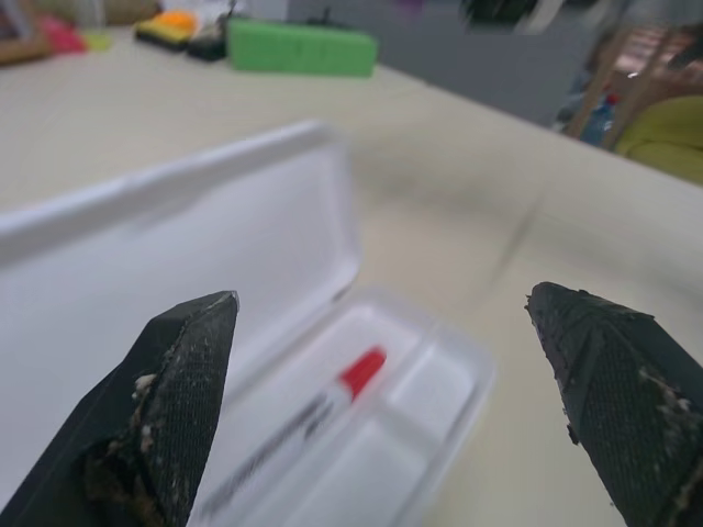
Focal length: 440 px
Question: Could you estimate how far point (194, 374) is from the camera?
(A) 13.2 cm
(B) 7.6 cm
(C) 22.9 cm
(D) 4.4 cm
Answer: B

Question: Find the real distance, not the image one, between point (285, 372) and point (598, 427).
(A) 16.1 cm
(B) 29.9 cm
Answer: A

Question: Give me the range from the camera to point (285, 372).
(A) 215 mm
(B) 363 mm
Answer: A

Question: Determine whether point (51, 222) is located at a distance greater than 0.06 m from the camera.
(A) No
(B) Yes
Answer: B

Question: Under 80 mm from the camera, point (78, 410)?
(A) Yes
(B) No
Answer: A

